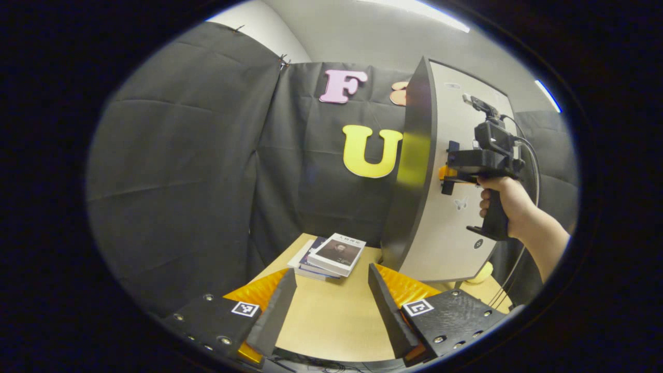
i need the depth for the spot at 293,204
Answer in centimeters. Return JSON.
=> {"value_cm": 99.3}
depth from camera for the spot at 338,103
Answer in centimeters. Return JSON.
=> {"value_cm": 91.9}
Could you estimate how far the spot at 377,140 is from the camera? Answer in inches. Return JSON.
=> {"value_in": 35.3}
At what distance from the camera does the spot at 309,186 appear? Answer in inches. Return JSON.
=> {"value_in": 38.0}
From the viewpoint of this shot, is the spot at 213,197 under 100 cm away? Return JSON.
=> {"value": true}
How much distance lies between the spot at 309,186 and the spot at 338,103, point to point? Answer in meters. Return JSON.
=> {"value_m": 0.619}
